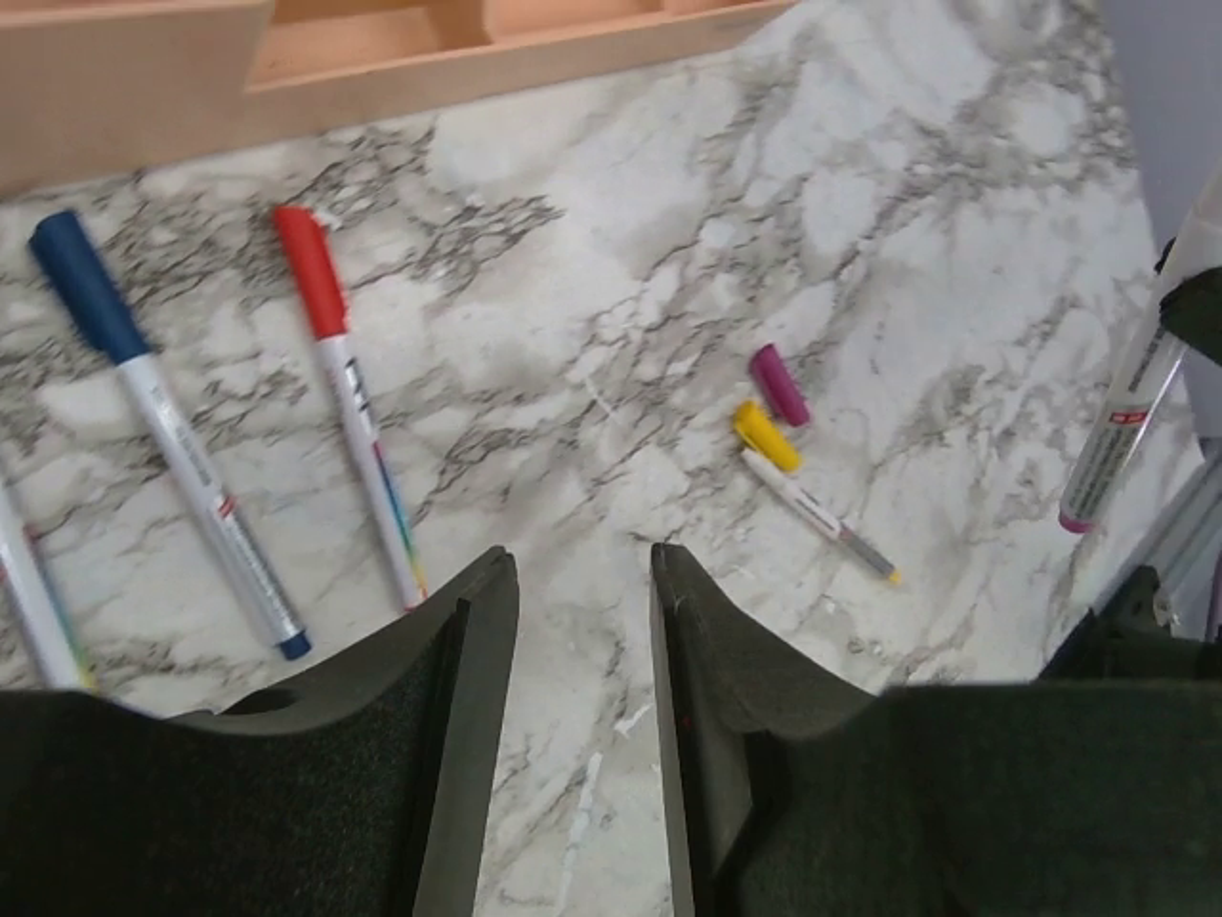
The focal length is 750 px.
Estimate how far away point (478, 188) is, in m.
0.278
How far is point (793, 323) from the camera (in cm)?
37.0
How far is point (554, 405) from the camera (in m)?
0.294
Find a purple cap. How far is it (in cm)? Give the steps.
Location: (787, 402)
Edges: (759, 351), (799, 425)
Span in the image = sqrt((799 - 759)**2 + (425 - 351)**2) = 84 px
Actual span ~ 4.1 cm
Depth = focal length * actual span / span in the image = 750 * 4.1 / 84 = 36.6 cm
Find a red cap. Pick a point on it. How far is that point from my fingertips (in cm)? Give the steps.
Where the fingertips would meet: at (581, 561), depth ~ 14.9 cm
Red cap: at (302, 239), depth ~ 23.3 cm
Forward = object depth - fingertip depth = 23.3 - 14.9 = 8.4 cm
Right of the fingertips ~ -9.2 cm
Down from the fingertips ~ -9.0 cm
Total distance = sqrt(forward**2 + right**2 + down**2) = sqrt(8.4**2 + (-9.2)**2 + (-9.0)**2) = 15.4 cm
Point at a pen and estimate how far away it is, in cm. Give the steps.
Location: (62, 247)
Edges: (46, 218), (293, 658)
Span in the image = sqrt((293 - 46)**2 + (658 - 218)**2) = 505 px
Actual span ~ 13.9 cm
Depth = focal length * actual span / span in the image = 750 * 13.9 / 505 = 20.6 cm
